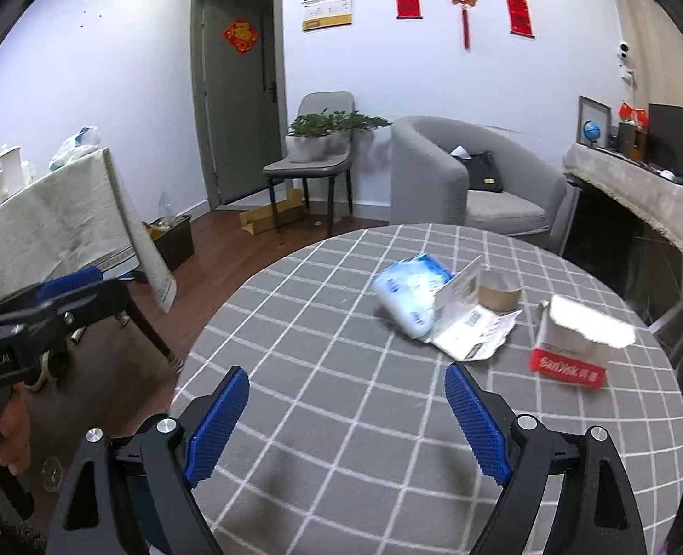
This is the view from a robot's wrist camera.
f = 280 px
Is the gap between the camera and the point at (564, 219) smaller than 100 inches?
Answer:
Yes
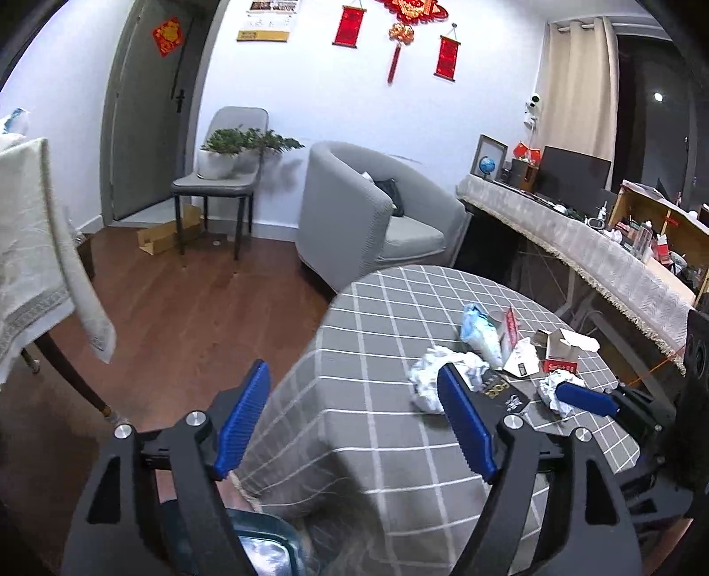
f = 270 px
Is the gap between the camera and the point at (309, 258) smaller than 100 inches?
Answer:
Yes
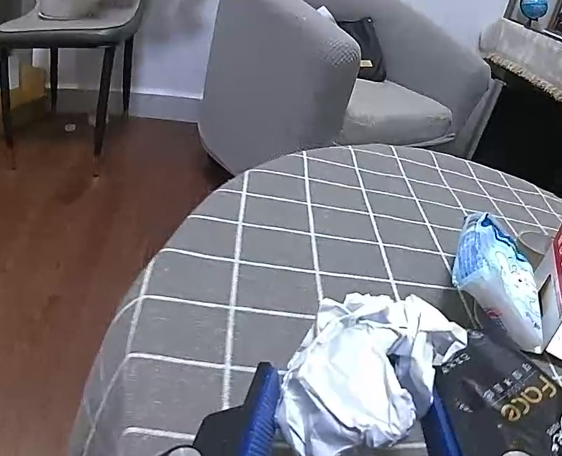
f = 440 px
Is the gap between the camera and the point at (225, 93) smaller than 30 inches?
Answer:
No
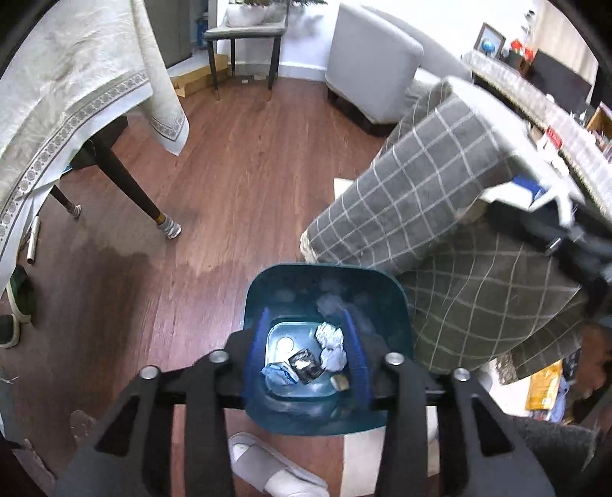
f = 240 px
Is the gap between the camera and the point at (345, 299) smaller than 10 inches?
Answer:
No
